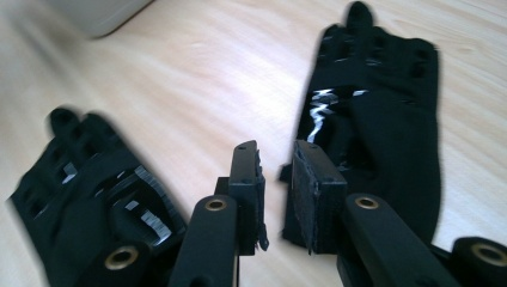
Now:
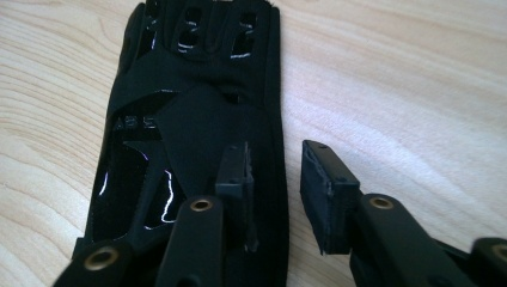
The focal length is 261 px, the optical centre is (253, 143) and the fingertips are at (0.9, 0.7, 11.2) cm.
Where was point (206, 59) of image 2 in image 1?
[389, 73]
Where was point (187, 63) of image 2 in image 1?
[375, 73]
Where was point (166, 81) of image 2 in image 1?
[359, 80]
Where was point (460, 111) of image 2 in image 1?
out of view
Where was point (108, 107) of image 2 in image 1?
[307, 85]
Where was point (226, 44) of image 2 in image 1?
[405, 67]
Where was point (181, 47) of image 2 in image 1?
[371, 61]
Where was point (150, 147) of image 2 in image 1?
[339, 119]
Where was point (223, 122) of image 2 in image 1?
[400, 117]
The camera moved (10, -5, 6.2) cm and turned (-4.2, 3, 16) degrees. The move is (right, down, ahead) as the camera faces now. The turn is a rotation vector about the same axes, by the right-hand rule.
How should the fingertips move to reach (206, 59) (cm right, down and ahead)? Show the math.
In image 1: (389, 73)
Lens distortion: small
Without the rotation = (389, 73) rotated by (4.2, -3, -16) degrees = (349, 21)
Disparity in x = 349 - 206 = 143 px
Pixels from centre = 349 - 253 = 96 px
Depth = (focal length * move right - pixels from centre * move ahead) / disparity = (261 * 10 - 96 * 6.2) / 143 = (2610 - 595.2) / 143 = 2014.8 / 143 = 14.1 cm
Right of the camera = (x - centre x) * depth / focal length = (206 - 253) * 14.1 / 261 = -2.5 cm
Down from the camera = (y - centre y) * depth / focal length = (59 - 143) * 14.1 / 261 = -4.5 cm
Offset = (right, down, depth) - fingertips = (-2.5, -4.5, 14.1) - (0.9, 0.7, 11.2) = (-3.4, -5.2, 2.9) cm
Would the fingertips close on that exact spot? no
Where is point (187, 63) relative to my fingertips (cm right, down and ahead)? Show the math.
In image 1: (375, 73)
Lens distortion: small
Without the rotation = (375, 73) rotated by (4.2, -3, -16) degrees = (335, 24)
Disparity in x = 335 - 187 = 148 px
Pixels from centre = 335 - 253 = 82 px
Depth = (focal length * move right - pixels from centre * move ahead) / disparity = (261 * 10 - 82 * 6.2) / 148 = (2610 - 508.4) / 148 = 2101.6 / 148 = 14.2 cm
Right of the camera = (x - centre x) * depth / focal length = (187 - 253) * 14.2 / 261 = -3.6 cm
Down from the camera = (y - centre y) * depth / focal length = (63 - 143) * 14.2 / 261 = -4.4 cm
Offset = (right, down, depth) - fingertips = (-3.6, -4.4, 14.2) - (0.9, 0.7, 11.2) = (-4.5, -5.1, 3.0) cm
Would the fingertips close on that exact spot? no
